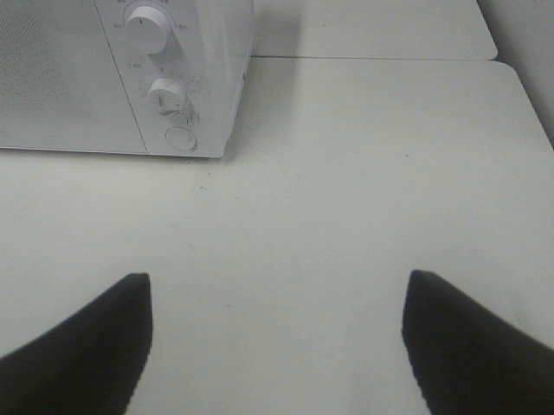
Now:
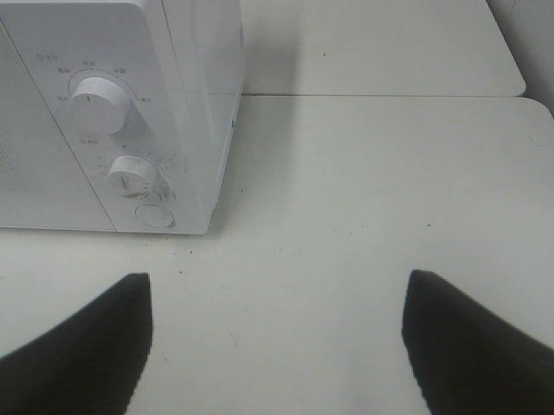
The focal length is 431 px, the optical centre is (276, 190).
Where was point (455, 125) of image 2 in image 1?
[435, 81]
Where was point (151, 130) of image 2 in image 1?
[185, 55]
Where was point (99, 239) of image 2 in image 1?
[132, 163]
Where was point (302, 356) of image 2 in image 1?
[300, 244]
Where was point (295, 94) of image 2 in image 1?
[297, 57]
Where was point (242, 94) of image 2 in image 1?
[252, 56]
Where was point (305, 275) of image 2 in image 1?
[304, 190]
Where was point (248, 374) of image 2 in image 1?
[256, 256]
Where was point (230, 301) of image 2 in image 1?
[242, 207]
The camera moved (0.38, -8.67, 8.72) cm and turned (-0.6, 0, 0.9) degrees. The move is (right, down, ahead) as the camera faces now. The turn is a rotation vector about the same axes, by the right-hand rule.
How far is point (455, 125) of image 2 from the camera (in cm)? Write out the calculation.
In image 1: (435, 81)
Lens distortion: small
Without the rotation = (435, 81) rotated by (0.6, 0, -0.9) degrees = (434, 74)
Disparity in y = 74 − 125 = -51 px
Pixels from centre = 74 − 190 = -116 px
Depth = (focal length × move down − pixels from centre × move ahead) ÷ disparity = (431 × (-8.67) − (-116) × 8.72) ÷ (-51) = (-3736.77 − (-1011.52)) ÷ (-51) = -2725.25 ÷ (-51) = 53.4 cm
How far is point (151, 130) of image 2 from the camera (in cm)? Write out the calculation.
In image 1: (185, 55)
Lens distortion: small
Without the rotation = (185, 55) rotated by (0.6, 0, -0.9) degrees = (183, 51)
Disparity in y = 51 − 130 = -79 px
Pixels from centre = 51 − 190 = -139 px
Depth = (focal length × move down − pixels from centre × move ahead) ÷ disparity = (431 × (-8.67) − (-139) × 8.72) ÷ (-79) = (-3736.77 − (-1212.08)) ÷ (-79) = -2524.69 ÷ (-79) = 32.0 cm
